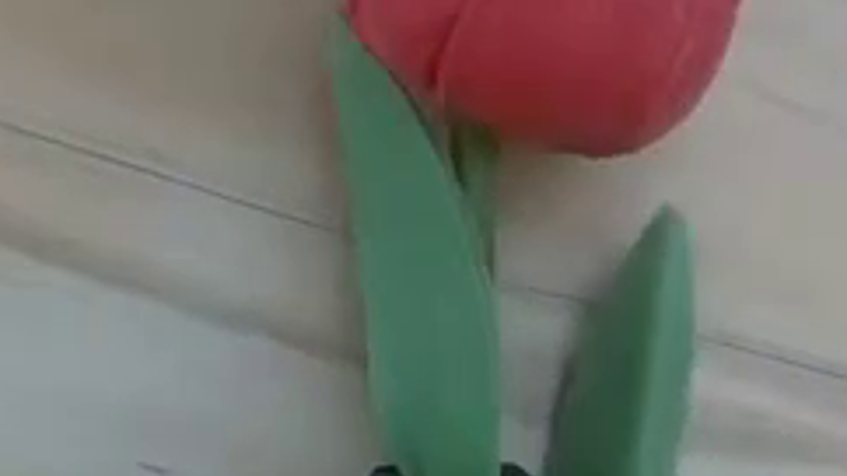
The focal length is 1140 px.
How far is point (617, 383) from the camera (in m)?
0.104
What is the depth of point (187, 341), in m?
0.103
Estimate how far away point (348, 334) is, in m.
0.104
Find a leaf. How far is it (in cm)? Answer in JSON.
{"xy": [624, 400], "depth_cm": 10.3}
